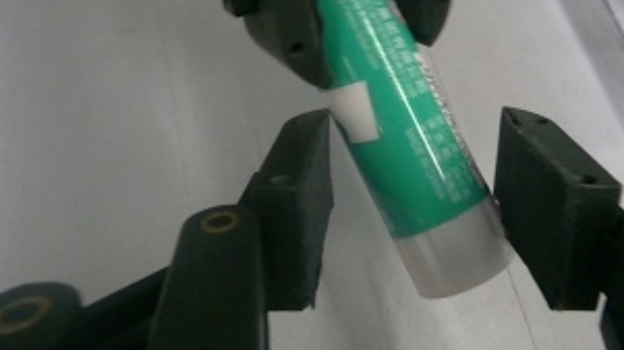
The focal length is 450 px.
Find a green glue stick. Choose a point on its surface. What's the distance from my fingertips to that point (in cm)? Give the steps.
Where the fingertips would meet: pixel (410, 145), depth ≈ 11.2 cm
Green glue stick: pixel (428, 189), depth ≈ 9.2 cm
Forward = object depth - fingertip depth = 9.2 - 11.2 = -2.0 cm
Right of the fingertips ≈ 0.2 cm
Down from the fingertips ≈ 0.8 cm
Total distance = sqrt(forward^2 + right^2 + down^2) = sqrt((-2.0)^2 + 0.2^2 + 0.8^2) = 2.2 cm
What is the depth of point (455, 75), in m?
0.17
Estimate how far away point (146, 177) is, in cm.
13.4
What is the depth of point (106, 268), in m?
0.12
